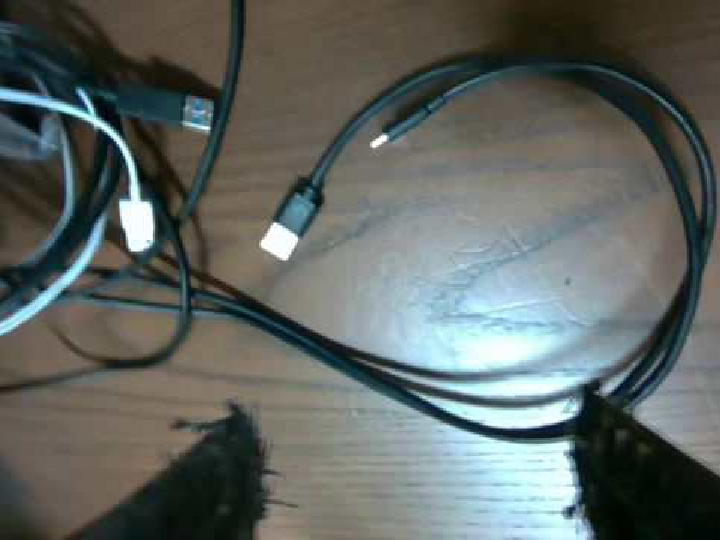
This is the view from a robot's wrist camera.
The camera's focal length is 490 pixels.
Pick the nearer of the silver-tipped plug at (288, 231) and the surface at (681, 60).
Answer:
The surface at (681, 60).
Tell me which of the surface at (336, 494) and the surface at (407, 264) sits nearer to the lens.
Answer:
The surface at (407, 264).
How far into the scene is the surface at (80, 357), counting from the camera?
Answer:
29.0 centimeters.
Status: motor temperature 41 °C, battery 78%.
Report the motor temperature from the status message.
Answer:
41 °C
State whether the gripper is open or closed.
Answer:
Open
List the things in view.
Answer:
Black cables, a white cable, connectors, a wood-grain surface, dark gripper fingers
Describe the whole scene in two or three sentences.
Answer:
Several black cables and a white one lie on a brown wood-grain surface, with a tangle on the left and a large loop of black cable on the right. Several connector ends are visible, including black ones with metal tips and a white one. Two dark, ragged-edged shapes, likely the gripper's fingers, reach in from the bottom, and bright light reflects off the surface.
